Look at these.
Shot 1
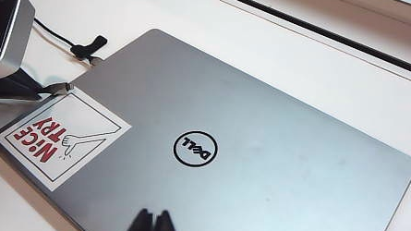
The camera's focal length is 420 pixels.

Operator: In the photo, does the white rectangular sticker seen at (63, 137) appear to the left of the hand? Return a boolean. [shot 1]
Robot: True
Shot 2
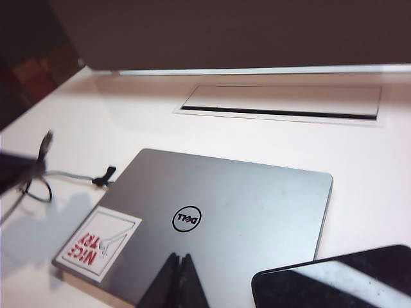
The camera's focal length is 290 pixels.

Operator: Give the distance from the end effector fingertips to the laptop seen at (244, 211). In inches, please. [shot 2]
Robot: 11.1 in.
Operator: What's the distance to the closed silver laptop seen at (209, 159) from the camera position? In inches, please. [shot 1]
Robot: 14.7 in.
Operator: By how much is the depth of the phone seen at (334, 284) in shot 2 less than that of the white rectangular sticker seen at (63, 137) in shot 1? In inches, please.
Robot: 4.7 in.
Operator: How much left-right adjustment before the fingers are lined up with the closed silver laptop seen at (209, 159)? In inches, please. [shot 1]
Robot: Right 0.7 in.
